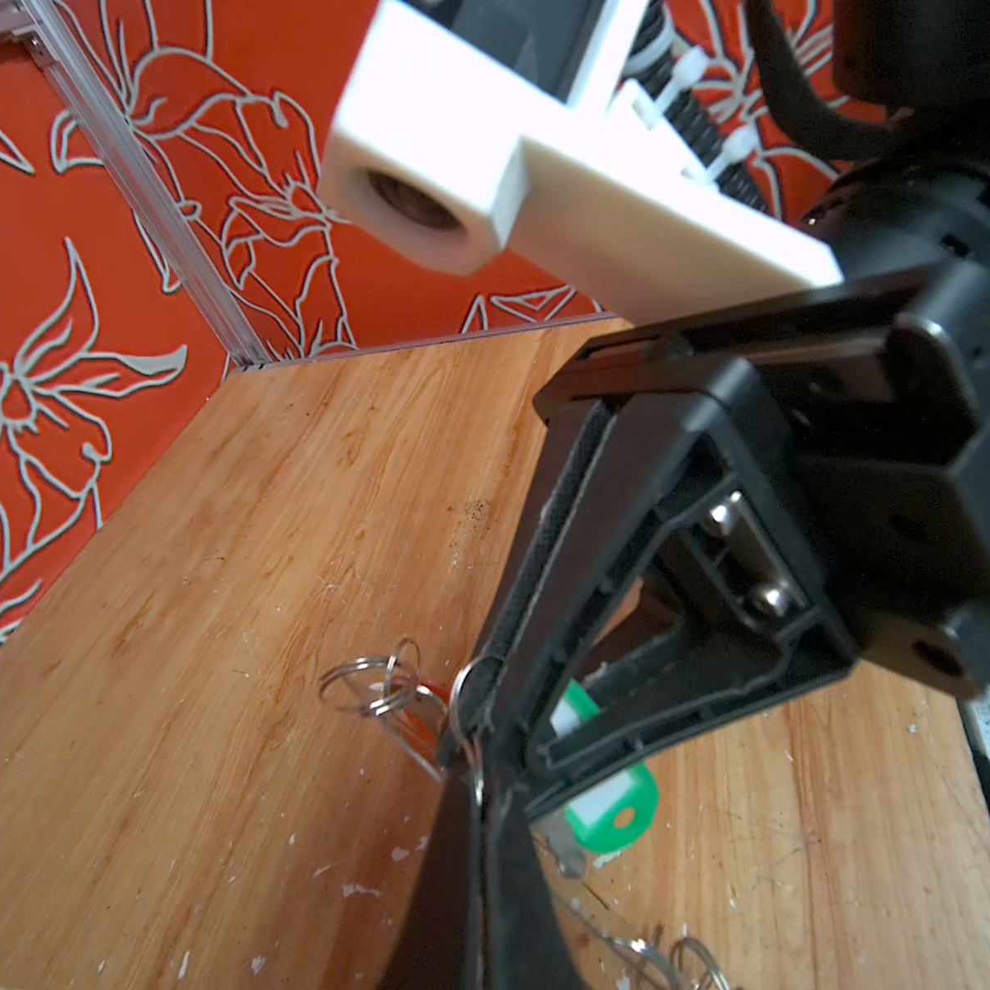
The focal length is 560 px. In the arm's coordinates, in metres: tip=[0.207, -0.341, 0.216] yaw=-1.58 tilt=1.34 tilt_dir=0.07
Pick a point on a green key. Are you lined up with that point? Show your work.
Green key: pixel (609, 810)
Spot straight below the gripper: below the picture
Offset right in the picture ≈ 0.017 m
Offset up in the picture ≈ 0.008 m
Picture right, in the arm's axes = (cos(yaw), sin(yaw)) = (cos(-1.58), sin(-1.58)) = (-0.009, -1.000)
Picture up, in the arm's axes = (-sin(yaw), cos(yaw)) = (1.000, -0.009)
Move = offset right × picture right + offset up × picture up = 0.017 × (-0.009, -1.000) + 0.008 × (1.000, -0.009) = (0.008, -0.017) m
Goal = tip + move = (0.207, -0.341) + (0.008, -0.017) = (0.215, -0.358) m
Length of the move = √(0.008² + (-0.017)²) = 0.019 m
Lined up (within 0.02 m)? 0.019 < 0.02, so yes
